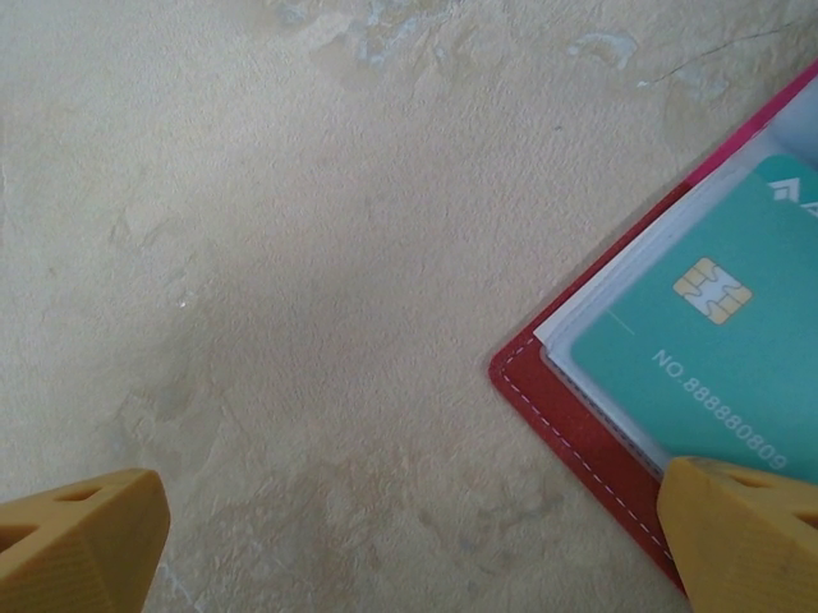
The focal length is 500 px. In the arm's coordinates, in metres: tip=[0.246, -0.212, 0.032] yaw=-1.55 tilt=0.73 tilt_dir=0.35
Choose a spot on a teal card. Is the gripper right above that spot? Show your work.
Teal card: pixel (703, 350)
Going straight down, the gripper lands at: (431, 474)
Gap right in the picture ≈ 0.056 m
Gap up in the picture ≈ 0.025 m
Picture right, in the arm's axes = (cos(yaw), sin(yaw)) = (cos(-1.55), sin(-1.55)) = (0.021, -1.000)
Picture up, in the arm's axes = (-sin(yaw), cos(yaw)) = (1.000, 0.021)
Move = gap right * picture right + gap up * picture up = 0.056 * (0.021, -1.000) + 0.025 * (1.000, 0.021) = (0.026, -0.055) m
Goal = tip + move = (0.246, -0.212) + (0.026, -0.055) = (0.272, -0.267) m
Length of the move = sqrt(0.026^2 + (-0.055)^2) = 0.061 m
Lined up (within 0.02 m)? 0.061 >= 0.02, so no
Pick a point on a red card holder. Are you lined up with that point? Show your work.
Red card holder: pixel (601, 459)
Going straight down, the gripper lands at: (431, 474)
Gap right in the picture ≈ 0.036 m
Gap up in the picture ≈ 0.004 m
Picture right, in the arm's axes = (cos(yaw), sin(yaw)) = (cos(-1.55), sin(-1.55)) = (0.021, -1.000)
Picture up, in the arm's axes = (-sin(yaw), cos(yaw)) = (1.000, 0.021)
Move = gap right * picture right + gap up * picture up = 0.036 * (0.021, -1.000) + 0.004 * (1.000, 0.021) = (0.005, -0.036) m
Goal = tip + move = (0.246, -0.212) + (0.005, -0.036) = (0.251, -0.248) m
Length of the move = sqrt(0.005^2 + (-0.036)^2) = 0.036 m
Lined up (within 0.02 m)? 0.036 >= 0.02, so no
